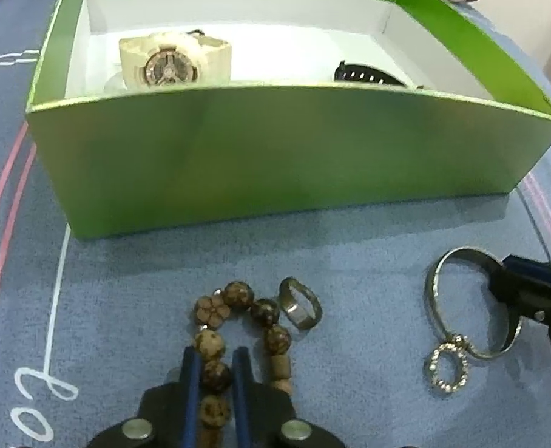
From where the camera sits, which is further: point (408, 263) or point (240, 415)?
point (408, 263)

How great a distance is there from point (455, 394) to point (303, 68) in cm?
22.3

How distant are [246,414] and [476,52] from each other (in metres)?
0.28

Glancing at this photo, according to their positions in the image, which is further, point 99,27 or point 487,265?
point 99,27

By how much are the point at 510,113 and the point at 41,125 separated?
0.19m

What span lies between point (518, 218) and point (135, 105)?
24.4 cm

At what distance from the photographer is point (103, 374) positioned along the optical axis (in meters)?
0.12

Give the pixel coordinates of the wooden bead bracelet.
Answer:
[216,374]

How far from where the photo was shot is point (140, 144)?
0.11m

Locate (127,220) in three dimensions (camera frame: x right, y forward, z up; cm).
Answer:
(-5.8, 14.0, 0.2)

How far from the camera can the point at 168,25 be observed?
25.8cm

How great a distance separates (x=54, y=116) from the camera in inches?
3.52

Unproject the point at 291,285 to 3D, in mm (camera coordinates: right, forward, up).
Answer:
(6, 142, -23)

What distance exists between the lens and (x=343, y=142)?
14.0cm

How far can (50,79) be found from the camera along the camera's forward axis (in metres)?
0.11

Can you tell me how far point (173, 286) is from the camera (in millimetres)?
141

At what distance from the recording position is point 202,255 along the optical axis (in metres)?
0.15
